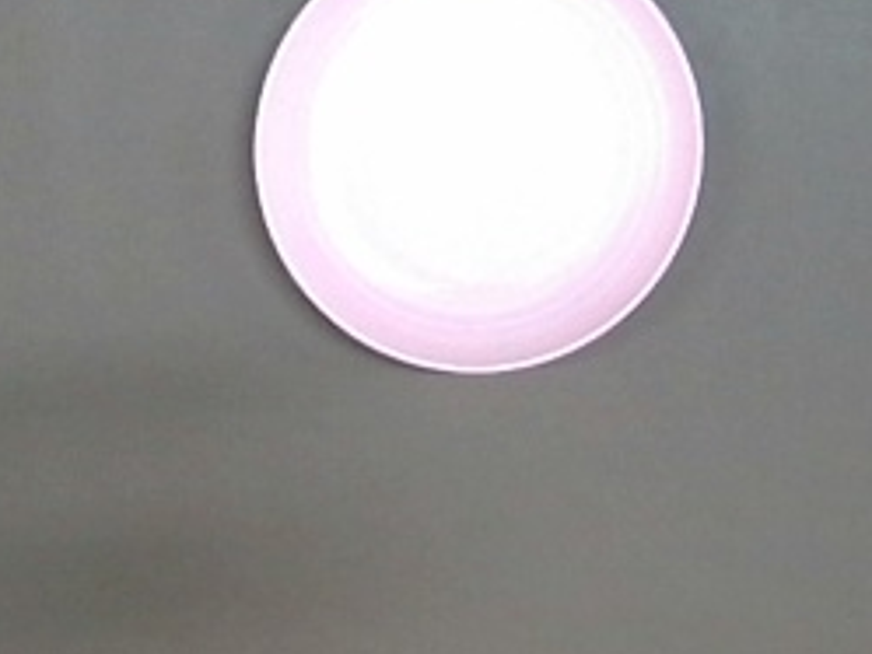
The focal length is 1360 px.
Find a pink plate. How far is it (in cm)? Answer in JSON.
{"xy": [478, 113], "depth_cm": 61.1}
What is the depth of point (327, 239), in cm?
61.1
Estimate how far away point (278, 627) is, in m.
0.66
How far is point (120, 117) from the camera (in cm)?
62.1
